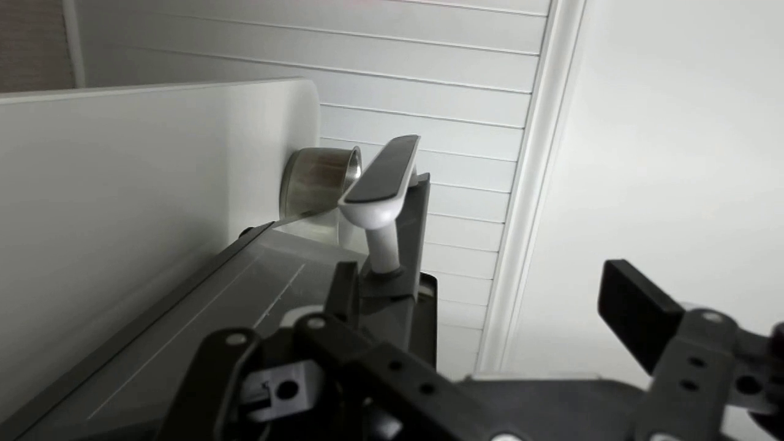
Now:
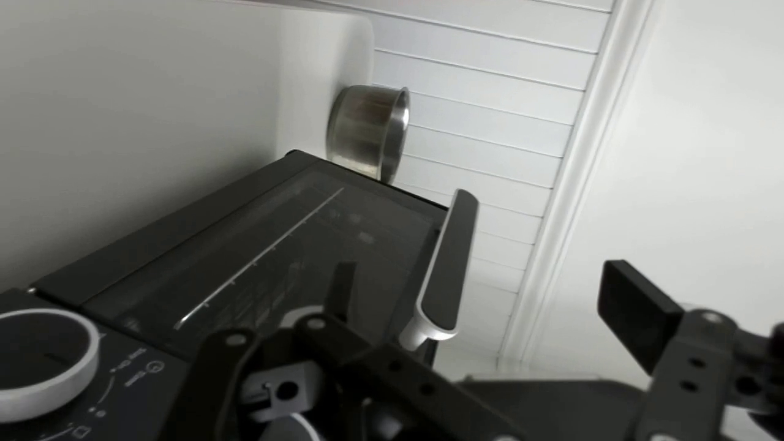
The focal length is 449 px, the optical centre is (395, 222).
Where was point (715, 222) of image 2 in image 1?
[657, 241]
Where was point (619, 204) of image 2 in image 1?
[568, 233]
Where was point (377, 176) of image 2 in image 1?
[336, 237]
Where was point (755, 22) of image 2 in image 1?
[665, 58]
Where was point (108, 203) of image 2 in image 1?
[41, 328]
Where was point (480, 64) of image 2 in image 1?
[422, 110]
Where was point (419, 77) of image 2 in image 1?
[364, 127]
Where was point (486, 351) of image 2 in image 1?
hidden
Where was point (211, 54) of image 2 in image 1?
[154, 143]
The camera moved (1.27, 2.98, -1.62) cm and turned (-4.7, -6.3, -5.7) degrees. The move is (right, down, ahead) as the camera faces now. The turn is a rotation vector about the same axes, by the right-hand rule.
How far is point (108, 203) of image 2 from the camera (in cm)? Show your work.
Same point in image 1: (41, 328)
Lens distortion: small
Corrected for the turn = (41, 328) rotated by (4.7, 6.3, 5.7) degrees = (112, 253)
Disparity in y = 253 - 203 = 50 px
Pixels from centre = 253 - 222 = 31 px
Depth = (focal length * move down - pixels from centre * move ahead) / disparity = (449 * 2.98 - 31 * (-1.62)) / 50 = (1338.02 - (-50.22)) / 50 = 1388.24 / 50 = 27.8 cm
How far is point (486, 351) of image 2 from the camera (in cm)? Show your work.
Same point in image 1: hidden, so can't triangulate
Depth ≈ 145.1 cm
